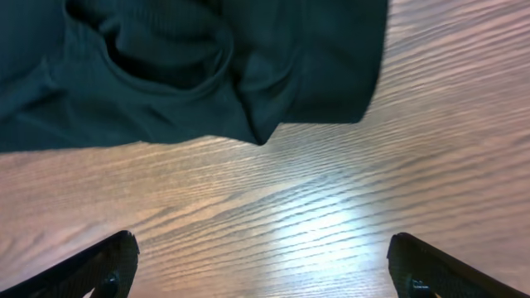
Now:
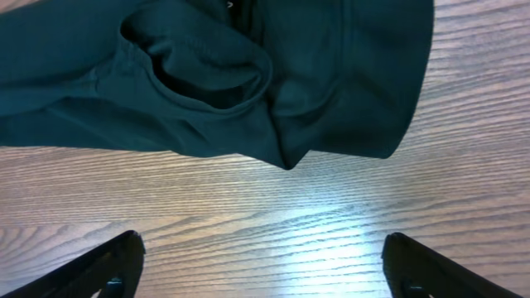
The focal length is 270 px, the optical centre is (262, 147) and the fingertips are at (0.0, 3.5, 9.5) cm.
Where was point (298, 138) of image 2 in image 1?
[266, 112]
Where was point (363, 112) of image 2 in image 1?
[325, 79]
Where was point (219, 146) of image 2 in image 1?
[187, 130]
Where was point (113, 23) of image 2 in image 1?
[56, 3]
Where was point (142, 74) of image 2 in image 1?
[96, 57]
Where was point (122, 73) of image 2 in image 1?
[75, 57]
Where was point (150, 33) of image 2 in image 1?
[100, 8]
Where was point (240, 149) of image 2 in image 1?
[210, 130]
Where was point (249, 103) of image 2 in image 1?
[214, 80]
